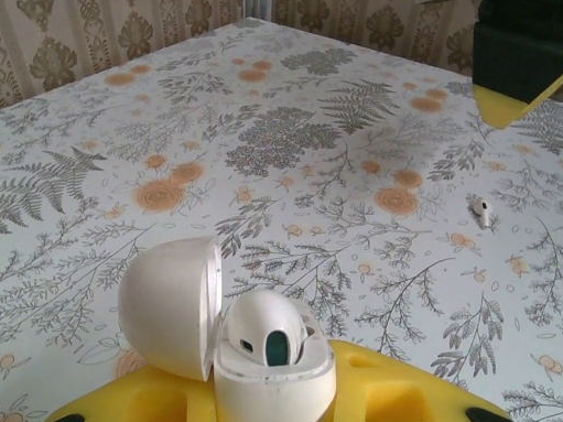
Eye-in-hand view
[request] How far does the camera sit from pixel (230, 398), in m? Roughly is fine.
[reply] 0.06 m
[request] For pixel (105, 213) and pixel (305, 398), how much farther from the camera is the first, in m? Roughly is fine.
[reply] 0.31 m
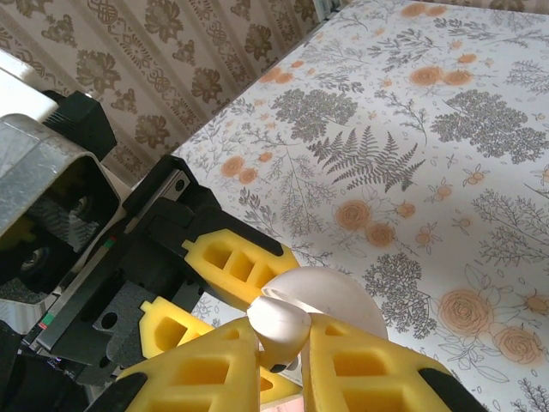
[request] How far does the camera sit from pixel (240, 140), in m? Roughly is fine.
[reply] 0.55 m
[request] For pixel (442, 24) and pixel (87, 240), how much farther from the camera is the first, in m? Roughly is fine.
[reply] 0.40 m
